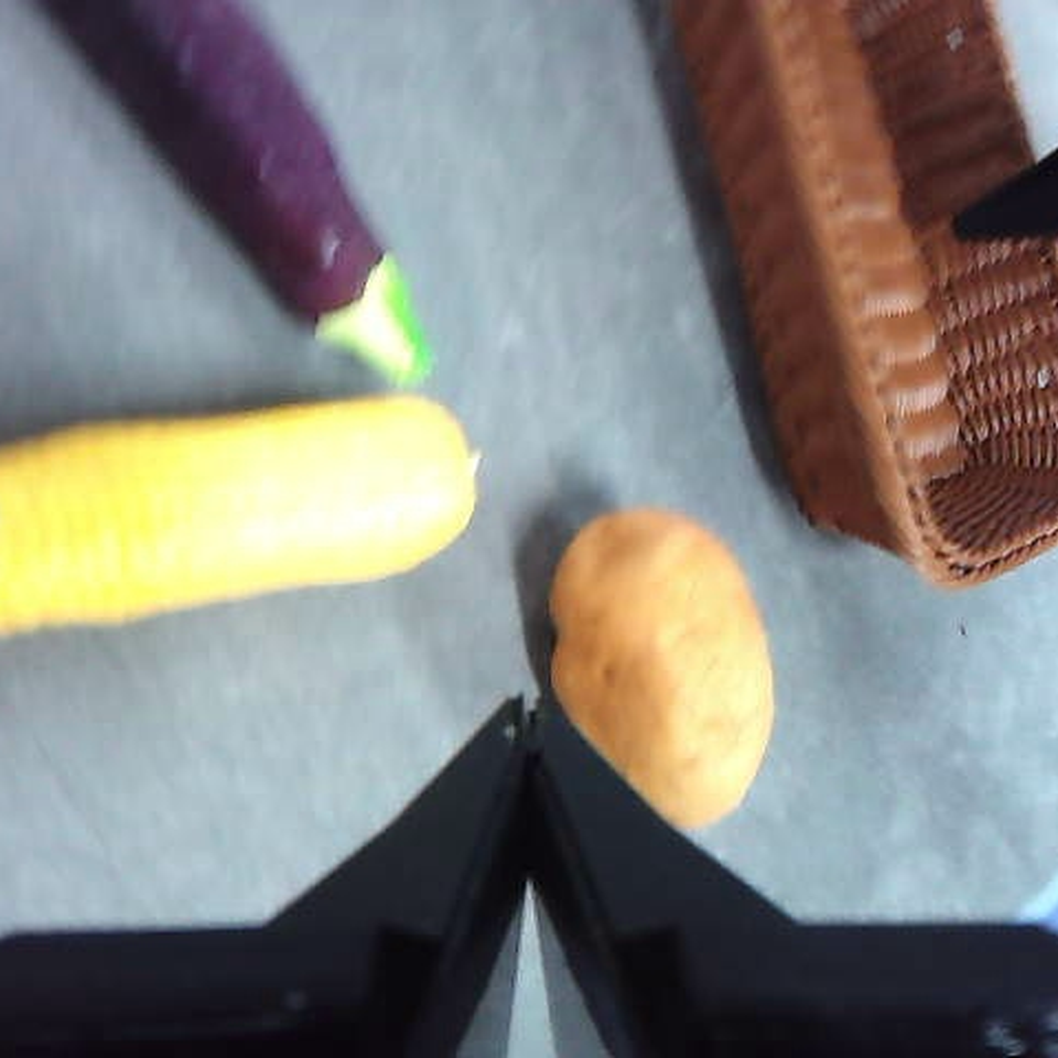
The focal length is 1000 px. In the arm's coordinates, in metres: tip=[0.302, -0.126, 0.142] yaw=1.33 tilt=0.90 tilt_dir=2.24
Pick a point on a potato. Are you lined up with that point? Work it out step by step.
Potato: pixel (662, 662)
Going straight down, the gripper lands at: (181, 786)
Gap right in the image ≈ 0.109 m
Gap up in the image ≈ 0.032 m
Image right, in the arm's axes = (cos(yaw), sin(yaw)) = (cos(1.33), sin(1.33)) = (0.238, 0.971)
Image up, in the arm's axes = (-sin(yaw), cos(yaw)) = (-0.971, 0.238)
Move = gap right * image right + gap up * image up = 0.109 * (0.238, 0.971) + 0.032 * (-0.971, 0.238) = (-0.005, 0.113) m
Goal = tip + move = (0.302, -0.126) + (-0.005, 0.113) = (0.297, -0.013) m
Length of the move = sqrt((-0.005)^2 + 0.113^2) = 0.113 m
Lined up (within 0.02 m)? 0.113 >= 0.02, so no
